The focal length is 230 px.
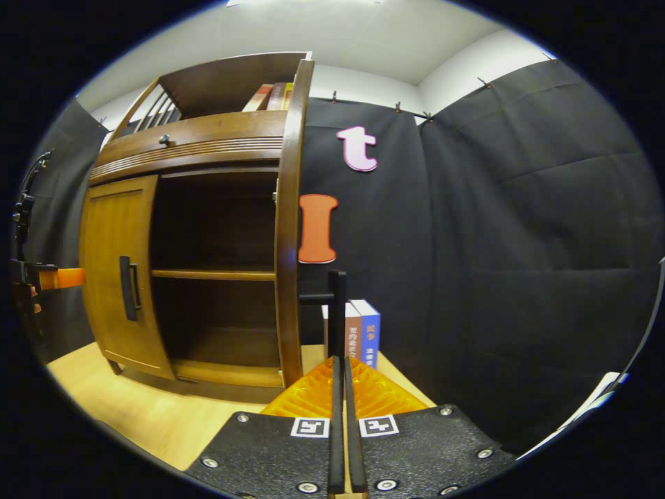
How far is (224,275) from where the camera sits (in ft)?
1.002

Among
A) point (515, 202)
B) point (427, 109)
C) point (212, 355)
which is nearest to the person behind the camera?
point (212, 355)

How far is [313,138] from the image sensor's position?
745mm

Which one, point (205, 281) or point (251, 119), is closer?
point (251, 119)

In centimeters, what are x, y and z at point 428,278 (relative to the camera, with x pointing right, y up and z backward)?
(35.7, -12.3, -76.3)

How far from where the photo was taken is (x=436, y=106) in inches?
42.18

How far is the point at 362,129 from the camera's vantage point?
773 mm

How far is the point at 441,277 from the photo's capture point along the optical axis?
0.733 metres

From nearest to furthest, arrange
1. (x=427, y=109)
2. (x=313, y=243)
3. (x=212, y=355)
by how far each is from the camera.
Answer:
(x=212, y=355)
(x=313, y=243)
(x=427, y=109)

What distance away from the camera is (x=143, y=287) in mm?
270

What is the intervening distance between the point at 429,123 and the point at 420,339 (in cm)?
107.0

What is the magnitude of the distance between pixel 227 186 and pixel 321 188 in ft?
1.289

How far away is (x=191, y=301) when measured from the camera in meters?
0.528

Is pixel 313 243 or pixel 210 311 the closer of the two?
pixel 210 311

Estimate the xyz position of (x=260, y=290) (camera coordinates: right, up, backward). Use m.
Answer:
(-0.196, -0.127, -0.573)

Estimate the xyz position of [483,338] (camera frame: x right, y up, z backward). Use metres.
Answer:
(0.467, -0.307, -0.515)

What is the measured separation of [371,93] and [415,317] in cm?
141.7

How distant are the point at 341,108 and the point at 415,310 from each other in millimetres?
980

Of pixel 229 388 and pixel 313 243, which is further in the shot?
pixel 313 243

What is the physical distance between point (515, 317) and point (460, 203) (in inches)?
18.07

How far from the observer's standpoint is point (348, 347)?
0.367 m

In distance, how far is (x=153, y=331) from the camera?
0.271 meters

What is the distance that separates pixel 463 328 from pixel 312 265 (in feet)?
1.889
